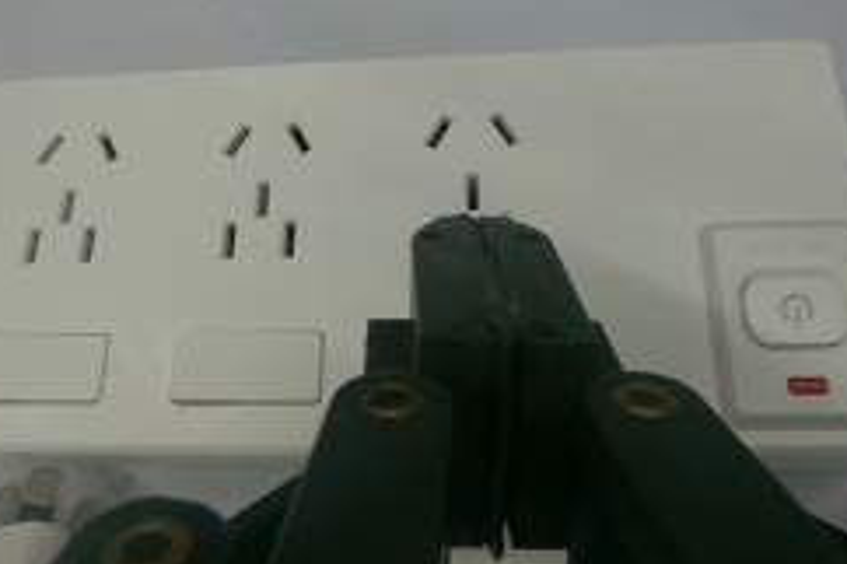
| the power button grip opening | 1.8 centimetres. |
| Euclidean distance the white power strip at (134, 260) to the power button at (792, 299) | 13.0 centimetres. |
